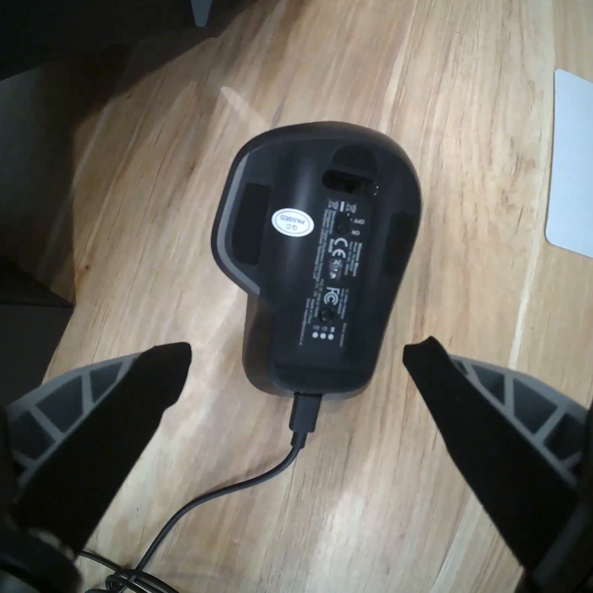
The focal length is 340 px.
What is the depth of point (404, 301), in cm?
16.7
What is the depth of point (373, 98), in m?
0.19
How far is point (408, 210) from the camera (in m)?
0.13
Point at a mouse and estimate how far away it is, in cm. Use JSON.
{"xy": [312, 258], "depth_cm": 12.8}
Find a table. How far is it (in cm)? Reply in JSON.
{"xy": [457, 43], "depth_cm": 19.1}
